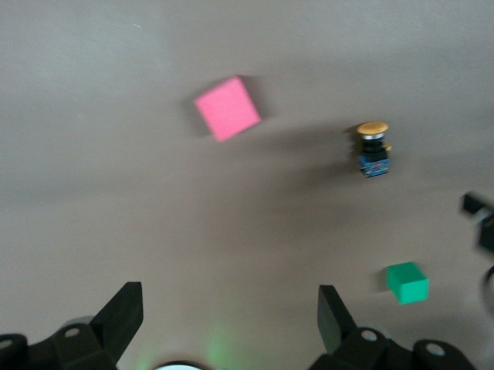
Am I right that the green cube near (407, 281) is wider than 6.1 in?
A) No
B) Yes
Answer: A
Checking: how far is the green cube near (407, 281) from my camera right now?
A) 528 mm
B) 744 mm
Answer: A
